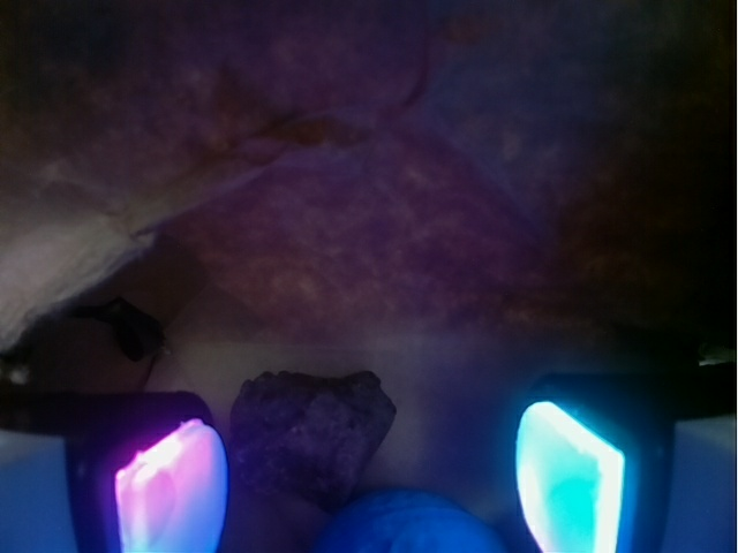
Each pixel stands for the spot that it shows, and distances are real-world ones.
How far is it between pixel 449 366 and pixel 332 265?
40 millimetres

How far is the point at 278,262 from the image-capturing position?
92 mm

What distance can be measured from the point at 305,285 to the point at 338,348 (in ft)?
0.06

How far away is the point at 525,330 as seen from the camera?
3.85 inches

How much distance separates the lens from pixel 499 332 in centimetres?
9.9

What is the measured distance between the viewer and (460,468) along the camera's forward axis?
0.09 metres

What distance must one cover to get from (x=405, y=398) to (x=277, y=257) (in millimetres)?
47

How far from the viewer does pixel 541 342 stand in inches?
3.82

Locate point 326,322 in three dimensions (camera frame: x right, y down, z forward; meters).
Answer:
(-0.006, 0.011, 0.101)

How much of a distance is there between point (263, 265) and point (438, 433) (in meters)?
0.06

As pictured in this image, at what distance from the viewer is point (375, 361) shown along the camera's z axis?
99 millimetres

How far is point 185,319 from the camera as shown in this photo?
4.01 inches

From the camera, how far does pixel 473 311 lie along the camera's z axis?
0.10m

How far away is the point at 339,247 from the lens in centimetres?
9.0

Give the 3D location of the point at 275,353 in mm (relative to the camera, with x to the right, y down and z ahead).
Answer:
(-20, 19, 101)

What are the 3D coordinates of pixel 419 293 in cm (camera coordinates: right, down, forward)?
(1.7, 0.3, 9.7)

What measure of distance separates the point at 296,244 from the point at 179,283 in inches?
1.34

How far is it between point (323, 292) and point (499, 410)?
0.174 ft
